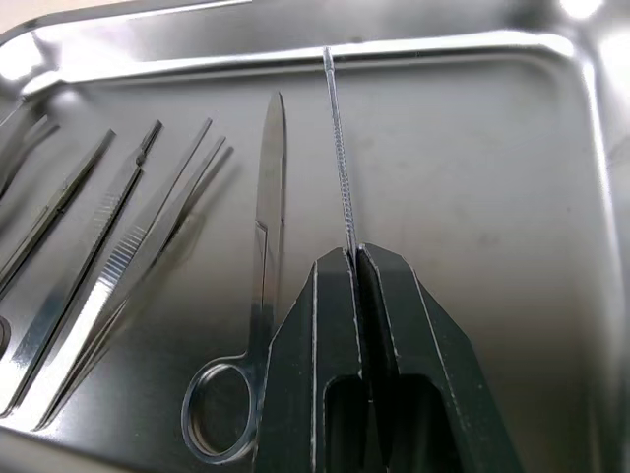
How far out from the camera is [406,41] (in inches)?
6.22

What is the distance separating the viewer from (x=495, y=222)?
0.115 meters

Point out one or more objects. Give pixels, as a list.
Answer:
- thin straight instrument (339, 168)

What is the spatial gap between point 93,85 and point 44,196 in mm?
72

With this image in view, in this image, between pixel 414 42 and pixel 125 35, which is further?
pixel 125 35

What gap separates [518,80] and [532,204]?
0.055m

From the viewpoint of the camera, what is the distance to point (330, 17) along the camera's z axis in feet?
0.539

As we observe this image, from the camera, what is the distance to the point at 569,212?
0.111 metres

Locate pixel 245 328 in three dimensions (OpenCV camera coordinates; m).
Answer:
(-0.019, 0.027, 0.111)

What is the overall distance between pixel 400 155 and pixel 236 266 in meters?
0.068

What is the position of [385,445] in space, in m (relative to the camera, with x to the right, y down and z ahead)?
(0.013, 0.037, 0.066)

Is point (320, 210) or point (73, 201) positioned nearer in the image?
point (320, 210)

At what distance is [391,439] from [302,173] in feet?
0.319

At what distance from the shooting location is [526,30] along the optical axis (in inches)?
5.69

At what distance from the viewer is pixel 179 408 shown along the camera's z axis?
10.3 centimetres

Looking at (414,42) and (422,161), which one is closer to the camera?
(422,161)

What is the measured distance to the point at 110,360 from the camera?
116 millimetres

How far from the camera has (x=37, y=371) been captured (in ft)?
0.390
